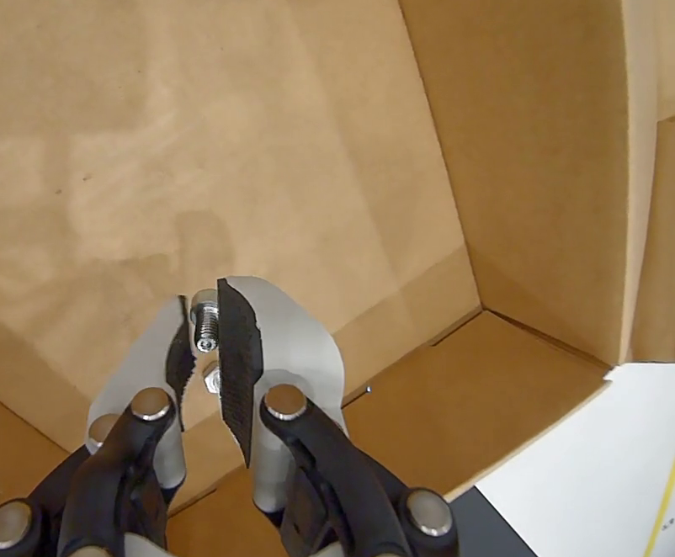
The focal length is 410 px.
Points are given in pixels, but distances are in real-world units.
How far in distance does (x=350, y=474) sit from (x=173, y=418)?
0.124 ft

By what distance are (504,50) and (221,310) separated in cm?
11.3

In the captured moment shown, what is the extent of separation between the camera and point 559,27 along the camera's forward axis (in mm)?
116

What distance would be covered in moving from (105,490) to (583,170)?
15.2 centimetres

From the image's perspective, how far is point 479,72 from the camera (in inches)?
5.55

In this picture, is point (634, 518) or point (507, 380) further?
point (634, 518)

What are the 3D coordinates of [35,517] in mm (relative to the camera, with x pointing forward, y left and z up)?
(56, 52, -42)

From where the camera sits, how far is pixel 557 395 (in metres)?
0.181

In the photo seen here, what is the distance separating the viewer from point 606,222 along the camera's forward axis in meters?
0.143

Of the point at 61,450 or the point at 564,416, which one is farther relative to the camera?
the point at 564,416

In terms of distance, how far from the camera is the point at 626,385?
2018 mm

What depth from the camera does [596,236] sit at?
148mm

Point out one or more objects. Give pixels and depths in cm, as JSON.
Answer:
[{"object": "small silver bolt", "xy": [207, 326], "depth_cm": 11.8}]

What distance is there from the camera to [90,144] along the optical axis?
11.6cm

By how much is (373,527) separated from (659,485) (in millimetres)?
3759

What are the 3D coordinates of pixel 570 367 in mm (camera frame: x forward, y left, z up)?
(188, -96, -38)

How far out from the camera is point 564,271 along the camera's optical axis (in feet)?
0.552
